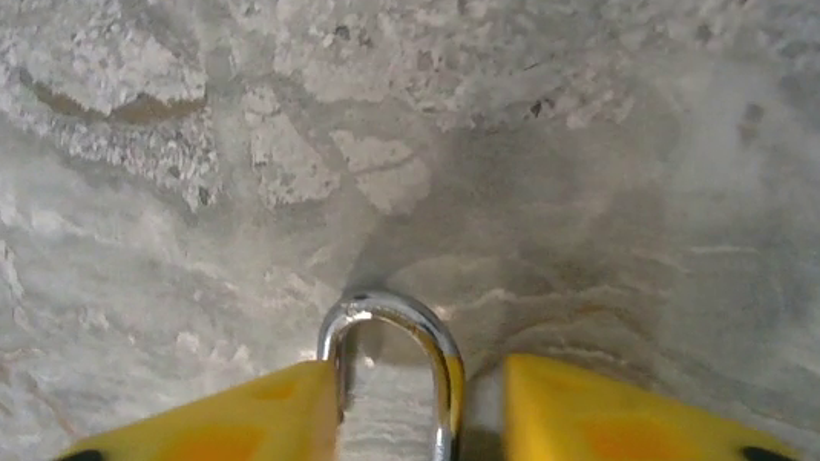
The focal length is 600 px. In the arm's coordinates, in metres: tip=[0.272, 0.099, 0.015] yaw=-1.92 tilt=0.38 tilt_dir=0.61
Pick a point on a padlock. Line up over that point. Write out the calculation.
Padlock: pixel (449, 406)
Going straight down, the gripper lands at: (426, 380)
Error right in the image: about 0.004 m
Error up in the image: about -0.004 m
Image right, in the arm's axes = (cos(yaw), sin(yaw)) = (cos(-1.92), sin(-1.92)) = (-0.342, -0.940)
Image up, in the arm's axes = (-sin(yaw), cos(yaw)) = (0.940, -0.342)
Move = error right * image right + error up * image up = 0.004 * (-0.342, -0.940) + (-0.004) * (0.940, -0.342) = (-0.005, -0.002) m
Target = tip + move = (0.272, 0.099) + (-0.005, -0.002) = (0.267, 0.097) m
Length of the move = sqrt((-0.005)^2 + (-0.002)^2) = 0.005 m
Lined up before the move (within 0.02 m)? 0.005 < 0.02, so yes
